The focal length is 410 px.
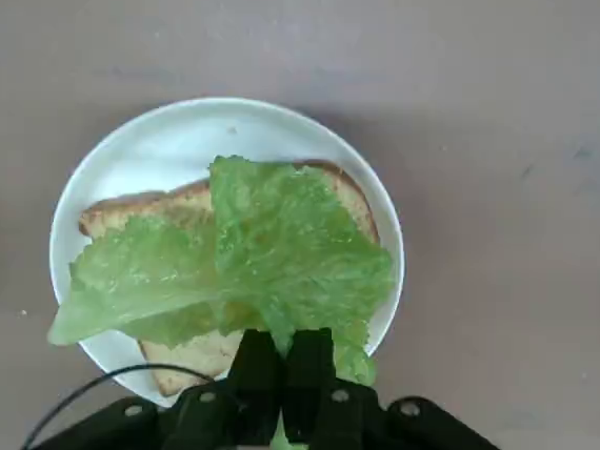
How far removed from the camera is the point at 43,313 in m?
0.244

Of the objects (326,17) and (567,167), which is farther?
(567,167)

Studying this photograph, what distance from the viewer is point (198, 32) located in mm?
200

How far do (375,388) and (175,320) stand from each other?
170 mm

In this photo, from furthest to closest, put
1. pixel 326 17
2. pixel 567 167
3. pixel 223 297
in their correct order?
pixel 567 167, pixel 326 17, pixel 223 297

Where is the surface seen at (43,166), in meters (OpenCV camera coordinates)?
(-0.135, -0.031, 0.218)

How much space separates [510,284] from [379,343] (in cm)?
9.1

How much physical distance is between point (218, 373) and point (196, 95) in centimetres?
15.3

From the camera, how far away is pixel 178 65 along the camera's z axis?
205mm

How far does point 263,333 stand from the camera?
0.140m

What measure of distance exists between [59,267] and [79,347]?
2.62 inches

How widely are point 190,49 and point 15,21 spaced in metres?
0.082

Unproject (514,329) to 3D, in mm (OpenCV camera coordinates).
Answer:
(139, 68, 259)

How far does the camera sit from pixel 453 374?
268mm

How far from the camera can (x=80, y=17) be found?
7.74 inches

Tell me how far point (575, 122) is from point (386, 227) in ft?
0.401

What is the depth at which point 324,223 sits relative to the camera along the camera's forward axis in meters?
0.150

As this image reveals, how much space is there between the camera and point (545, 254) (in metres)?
0.244

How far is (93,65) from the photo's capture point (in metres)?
0.203

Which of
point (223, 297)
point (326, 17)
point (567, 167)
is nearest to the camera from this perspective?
point (223, 297)

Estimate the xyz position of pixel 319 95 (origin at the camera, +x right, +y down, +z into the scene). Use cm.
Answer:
(1.0, -6.8, 21.1)

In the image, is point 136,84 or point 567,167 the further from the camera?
point 567,167

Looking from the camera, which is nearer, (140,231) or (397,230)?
(140,231)
